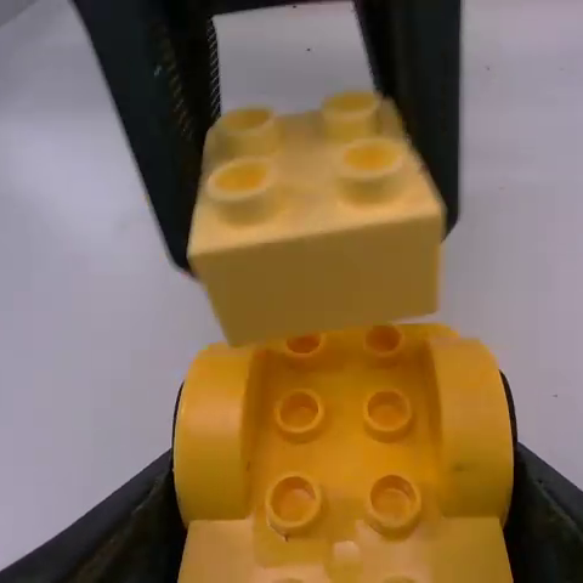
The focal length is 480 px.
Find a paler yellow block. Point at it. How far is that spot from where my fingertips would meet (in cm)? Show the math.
Where the fingertips would meet: pixel (348, 471), depth ≈ 9.5 cm
Paler yellow block: pixel (317, 227), depth ≈ 6.1 cm
Ahead = object depth - fingertip depth = 6.1 - 9.5 = -3.4 cm
Right of the fingertips ≈ -0.4 cm
Down from the fingertips ≈ -4.4 cm
Straight-line distance = √(ahead² + right² + down²) = √((-3.4)² + (-0.4)² + (-4.4)²) = 5.6 cm
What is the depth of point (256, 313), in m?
0.068
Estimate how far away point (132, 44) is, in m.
0.062
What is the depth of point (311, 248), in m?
0.062
